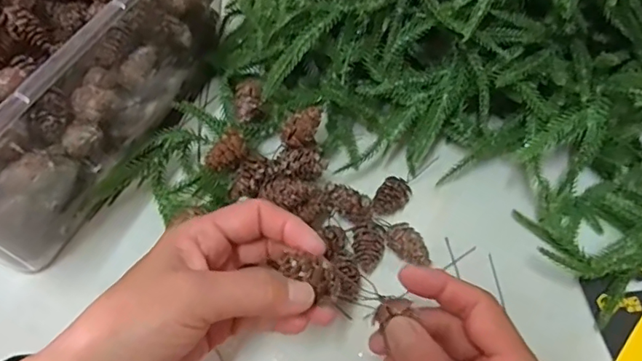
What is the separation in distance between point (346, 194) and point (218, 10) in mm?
195

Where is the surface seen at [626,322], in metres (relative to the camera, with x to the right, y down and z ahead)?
(0.208, 0.096, 0.349)

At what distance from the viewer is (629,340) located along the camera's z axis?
0.34m

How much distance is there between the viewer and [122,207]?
376 millimetres

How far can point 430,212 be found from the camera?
387 mm

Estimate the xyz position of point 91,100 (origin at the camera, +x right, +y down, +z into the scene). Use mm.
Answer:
(-147, -51, 320)

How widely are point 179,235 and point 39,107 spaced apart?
5.51 inches

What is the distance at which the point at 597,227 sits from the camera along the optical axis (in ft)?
1.26

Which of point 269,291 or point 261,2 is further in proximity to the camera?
point 261,2

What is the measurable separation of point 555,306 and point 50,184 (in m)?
0.34

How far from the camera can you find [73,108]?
319 millimetres

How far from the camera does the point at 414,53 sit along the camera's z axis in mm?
395

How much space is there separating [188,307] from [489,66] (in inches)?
10.82

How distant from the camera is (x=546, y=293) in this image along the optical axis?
36.1 centimetres

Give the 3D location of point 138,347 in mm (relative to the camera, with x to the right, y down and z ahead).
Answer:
(-77, 71, 214)

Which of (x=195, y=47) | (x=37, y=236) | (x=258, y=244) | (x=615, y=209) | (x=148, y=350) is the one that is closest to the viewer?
(x=148, y=350)

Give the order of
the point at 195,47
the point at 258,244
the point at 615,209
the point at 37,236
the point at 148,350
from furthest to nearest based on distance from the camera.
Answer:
the point at 195,47
the point at 615,209
the point at 37,236
the point at 258,244
the point at 148,350

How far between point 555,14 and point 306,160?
8.05 inches

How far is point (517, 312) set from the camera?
0.35m

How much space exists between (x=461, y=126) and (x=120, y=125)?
0.26 m

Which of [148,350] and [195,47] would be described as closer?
[148,350]

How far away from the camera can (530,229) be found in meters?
0.39
